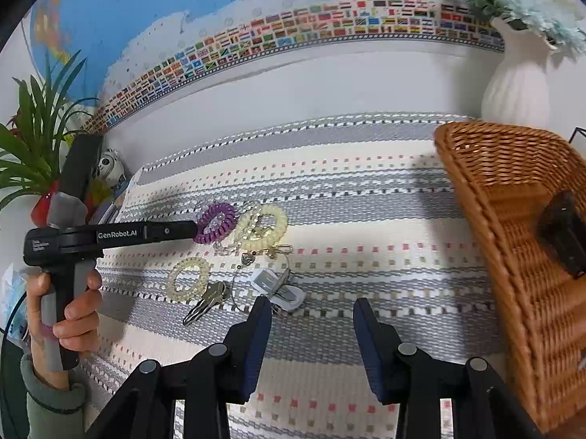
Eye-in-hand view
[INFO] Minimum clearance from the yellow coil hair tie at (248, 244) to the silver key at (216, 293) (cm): 3.9
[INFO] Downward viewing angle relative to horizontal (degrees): 46
